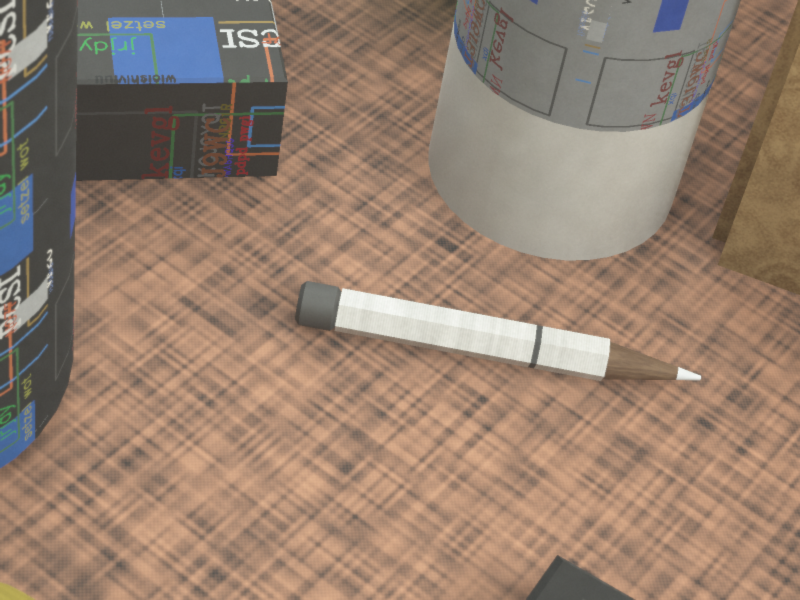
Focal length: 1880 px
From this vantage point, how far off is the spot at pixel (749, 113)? 477mm.
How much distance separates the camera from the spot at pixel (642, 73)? 392mm.
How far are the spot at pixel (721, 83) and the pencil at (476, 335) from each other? 124mm.
